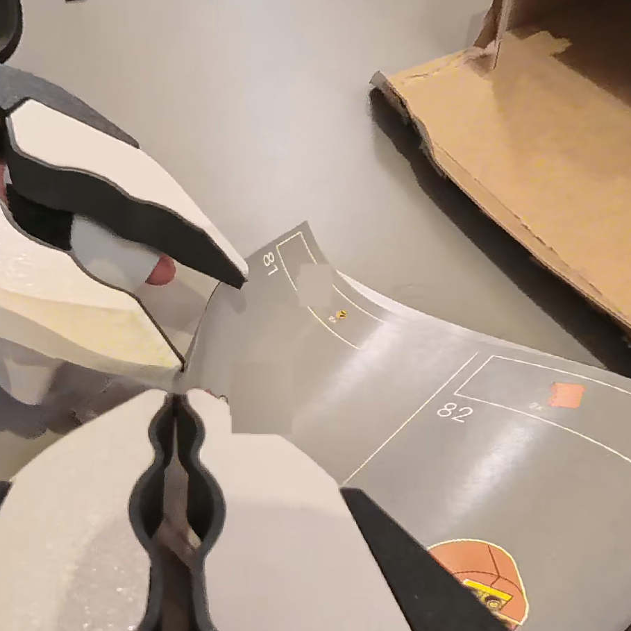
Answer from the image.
Not the pixel distance, the real one: how far is pixel column 441, row 371 from pixel column 550, row 273? [centimetres] Round it. Reply in plain English.
Straight-line distance, pixel column 441, row 371 to pixel column 550, row 273: 8cm.
Assess if pixel column 323, row 3 is at a larger distance from the camera than pixel column 441, row 371.
Yes.
Tell me which of pixel column 550, row 273 and pixel column 314, row 149 is more distant from the lens. Reply in plain English.
Looking at pixel column 550, row 273 and pixel column 314, row 149, the one further back is pixel column 314, row 149.
